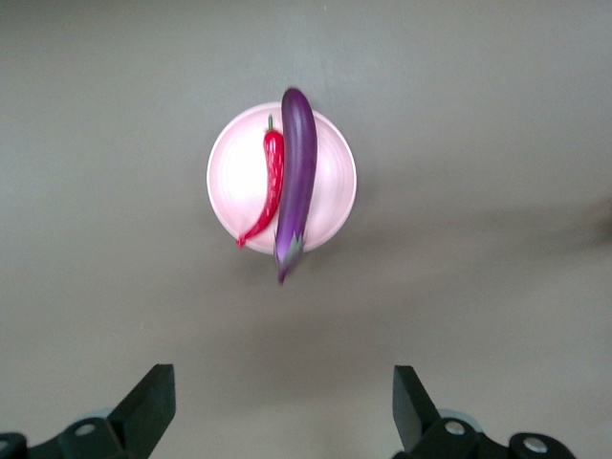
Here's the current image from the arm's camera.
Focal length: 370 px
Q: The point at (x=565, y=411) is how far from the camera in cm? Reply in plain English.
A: The camera is 60.4 cm from the point at (x=565, y=411).
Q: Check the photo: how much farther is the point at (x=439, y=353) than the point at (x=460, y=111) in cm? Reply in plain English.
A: 8.7 cm farther.
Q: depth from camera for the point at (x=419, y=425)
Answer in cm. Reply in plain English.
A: 11.5 cm, roughly.
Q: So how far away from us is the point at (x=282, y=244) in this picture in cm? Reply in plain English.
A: I'd estimate 47.2 cm.
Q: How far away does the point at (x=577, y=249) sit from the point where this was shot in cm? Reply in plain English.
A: 53.7 cm.
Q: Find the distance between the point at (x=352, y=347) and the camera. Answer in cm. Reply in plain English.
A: 57.4 cm, roughly.
